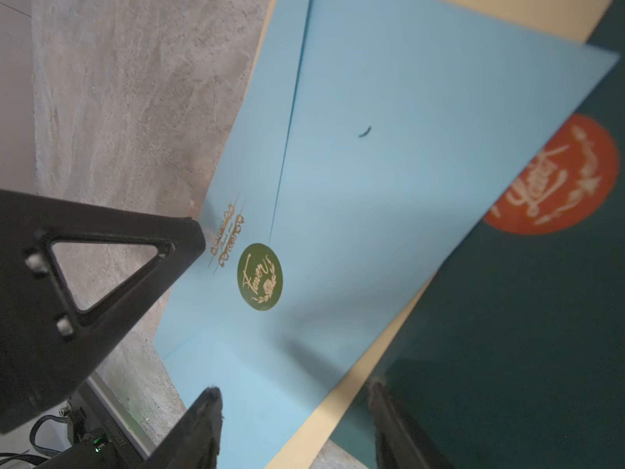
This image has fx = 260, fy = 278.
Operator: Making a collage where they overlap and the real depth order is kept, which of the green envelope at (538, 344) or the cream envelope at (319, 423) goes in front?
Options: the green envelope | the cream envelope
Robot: the green envelope
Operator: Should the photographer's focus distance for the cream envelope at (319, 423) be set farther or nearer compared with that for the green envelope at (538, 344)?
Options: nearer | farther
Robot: farther
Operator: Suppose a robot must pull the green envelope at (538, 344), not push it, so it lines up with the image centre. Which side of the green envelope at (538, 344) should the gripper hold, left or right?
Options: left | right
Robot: left
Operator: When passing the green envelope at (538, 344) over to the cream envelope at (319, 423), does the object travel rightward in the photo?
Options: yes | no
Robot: no
